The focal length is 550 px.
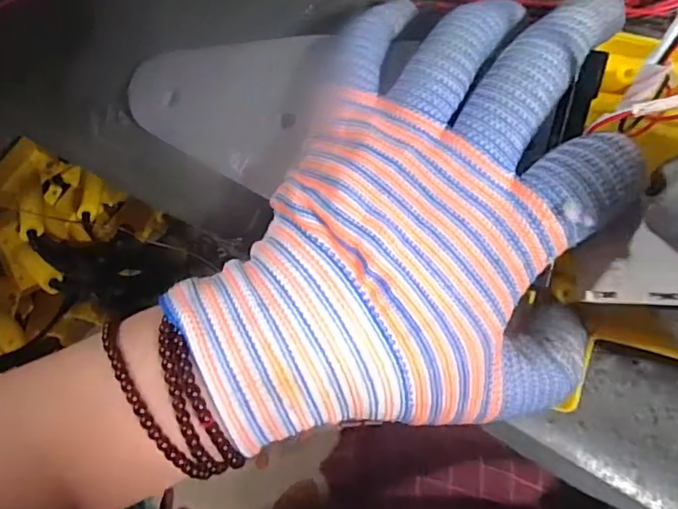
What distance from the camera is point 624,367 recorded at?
0.226 m

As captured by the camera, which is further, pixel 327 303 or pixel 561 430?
pixel 561 430

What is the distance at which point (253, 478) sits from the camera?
0.320 m

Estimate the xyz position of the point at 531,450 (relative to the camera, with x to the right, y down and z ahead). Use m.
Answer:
(0.075, 0.077, 0.239)

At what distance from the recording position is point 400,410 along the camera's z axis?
176mm

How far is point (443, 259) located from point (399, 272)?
0.046 ft

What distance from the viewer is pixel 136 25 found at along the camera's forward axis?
0.740ft

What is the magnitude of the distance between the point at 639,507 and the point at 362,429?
0.139 metres

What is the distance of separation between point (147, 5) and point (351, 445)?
0.817ft

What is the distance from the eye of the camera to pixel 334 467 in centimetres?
30.8

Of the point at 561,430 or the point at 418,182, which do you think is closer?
the point at 418,182

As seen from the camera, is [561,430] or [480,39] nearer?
[480,39]

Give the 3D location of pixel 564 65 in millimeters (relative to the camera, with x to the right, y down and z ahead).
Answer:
(65, -56, 167)

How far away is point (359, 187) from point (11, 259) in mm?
705

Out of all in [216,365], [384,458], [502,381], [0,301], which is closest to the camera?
[216,365]

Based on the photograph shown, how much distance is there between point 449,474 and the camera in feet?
0.952

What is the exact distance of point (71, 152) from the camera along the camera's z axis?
23.6 centimetres

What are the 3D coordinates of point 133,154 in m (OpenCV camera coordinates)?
(-0.090, -0.044, 0.230)

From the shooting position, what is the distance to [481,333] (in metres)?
0.174

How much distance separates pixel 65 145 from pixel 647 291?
0.746 feet

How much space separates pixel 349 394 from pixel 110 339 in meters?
0.075

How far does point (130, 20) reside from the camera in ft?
0.741

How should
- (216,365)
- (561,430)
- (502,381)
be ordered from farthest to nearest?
1. (561,430)
2. (502,381)
3. (216,365)
